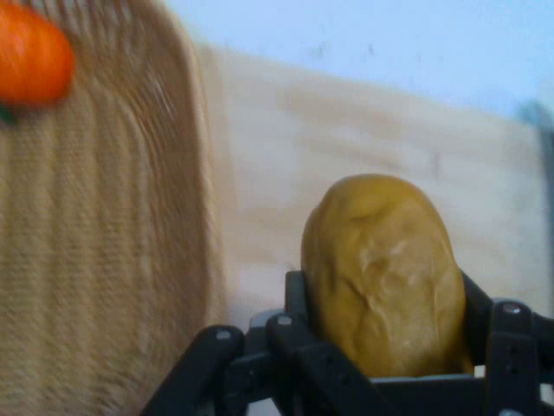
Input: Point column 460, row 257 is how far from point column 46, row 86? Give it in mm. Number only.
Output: 293
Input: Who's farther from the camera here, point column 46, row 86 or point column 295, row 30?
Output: point column 295, row 30
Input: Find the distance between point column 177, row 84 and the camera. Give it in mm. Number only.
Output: 346
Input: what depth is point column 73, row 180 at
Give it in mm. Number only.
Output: 357
